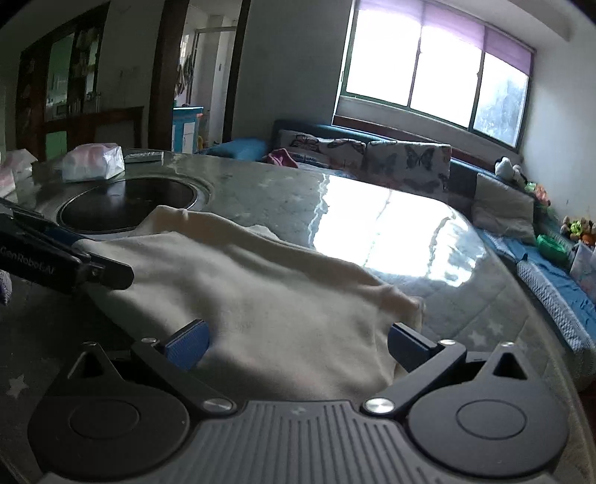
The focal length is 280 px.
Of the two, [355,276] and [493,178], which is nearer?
[355,276]

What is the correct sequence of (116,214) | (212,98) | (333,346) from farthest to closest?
(212,98), (116,214), (333,346)

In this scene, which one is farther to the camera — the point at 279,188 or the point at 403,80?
the point at 403,80

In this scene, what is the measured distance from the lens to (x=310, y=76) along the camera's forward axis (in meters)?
1.694

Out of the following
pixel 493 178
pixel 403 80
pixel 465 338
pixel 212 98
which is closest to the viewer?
pixel 465 338

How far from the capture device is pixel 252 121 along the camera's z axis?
1.905 metres

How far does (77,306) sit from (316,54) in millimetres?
2107

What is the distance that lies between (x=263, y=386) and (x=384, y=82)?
9.286 feet

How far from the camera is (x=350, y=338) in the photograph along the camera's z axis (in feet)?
0.557

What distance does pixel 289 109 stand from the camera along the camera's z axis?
1.835 metres

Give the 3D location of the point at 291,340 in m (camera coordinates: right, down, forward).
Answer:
(-0.005, 0.049, 0.158)

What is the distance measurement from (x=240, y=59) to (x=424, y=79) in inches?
67.92

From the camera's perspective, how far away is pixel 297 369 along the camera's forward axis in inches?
5.48

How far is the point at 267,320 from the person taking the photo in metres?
0.170

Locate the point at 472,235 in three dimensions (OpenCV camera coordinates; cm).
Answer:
(32.5, -4.3, 44.6)

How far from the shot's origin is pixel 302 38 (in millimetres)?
1541

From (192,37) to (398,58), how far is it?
9.029ft

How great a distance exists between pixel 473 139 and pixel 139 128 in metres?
3.161

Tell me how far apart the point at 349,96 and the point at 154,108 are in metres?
1.773

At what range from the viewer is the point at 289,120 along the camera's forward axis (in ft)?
5.973

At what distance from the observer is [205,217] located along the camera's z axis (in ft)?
0.900

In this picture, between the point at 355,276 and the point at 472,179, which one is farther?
the point at 472,179

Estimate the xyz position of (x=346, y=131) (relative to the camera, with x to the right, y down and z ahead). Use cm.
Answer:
(33.0, -89.1, 177.9)
